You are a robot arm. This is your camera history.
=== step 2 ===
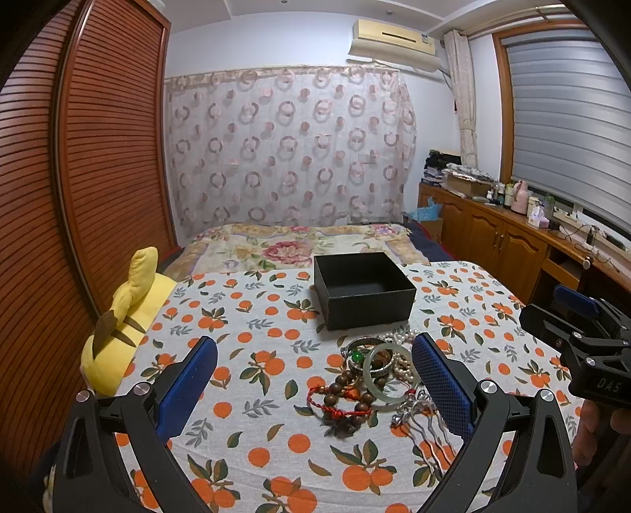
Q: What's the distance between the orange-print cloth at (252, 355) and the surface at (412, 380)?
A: 19.7 cm
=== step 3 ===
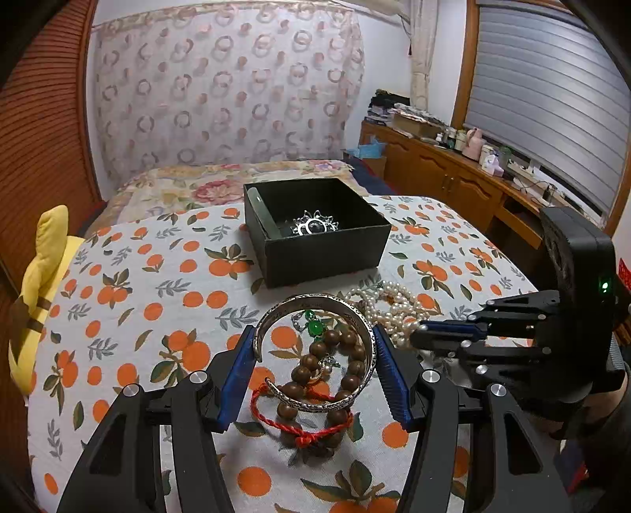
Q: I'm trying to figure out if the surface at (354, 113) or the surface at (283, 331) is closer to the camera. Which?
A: The surface at (283, 331)
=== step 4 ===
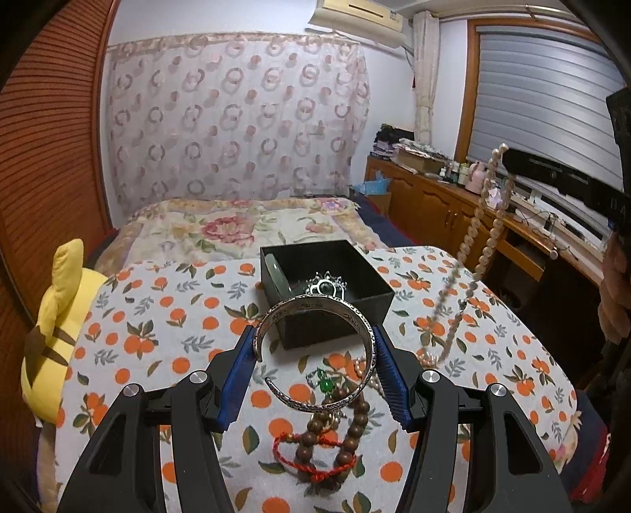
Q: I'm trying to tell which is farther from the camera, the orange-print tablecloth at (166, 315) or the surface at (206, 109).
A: The surface at (206, 109)
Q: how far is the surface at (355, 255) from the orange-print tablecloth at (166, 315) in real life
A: 26.6 cm
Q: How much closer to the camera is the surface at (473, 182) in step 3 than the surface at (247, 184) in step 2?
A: 87.8 cm
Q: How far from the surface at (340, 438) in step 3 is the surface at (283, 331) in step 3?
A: 9.8 cm
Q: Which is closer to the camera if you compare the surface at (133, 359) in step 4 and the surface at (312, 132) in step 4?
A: The surface at (133, 359) in step 4
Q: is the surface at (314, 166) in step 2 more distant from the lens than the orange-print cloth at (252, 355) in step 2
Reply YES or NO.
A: YES
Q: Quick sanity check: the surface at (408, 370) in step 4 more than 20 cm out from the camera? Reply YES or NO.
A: NO
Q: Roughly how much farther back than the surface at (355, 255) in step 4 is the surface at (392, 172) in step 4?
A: 156.4 cm
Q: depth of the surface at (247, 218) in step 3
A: 27.9 cm
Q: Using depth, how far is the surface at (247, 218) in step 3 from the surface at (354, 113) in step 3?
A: 221.4 cm
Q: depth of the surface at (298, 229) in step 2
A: 150.7 cm
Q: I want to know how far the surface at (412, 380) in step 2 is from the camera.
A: 24.3 cm
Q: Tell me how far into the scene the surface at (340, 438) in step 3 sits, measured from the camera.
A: 12.5 cm
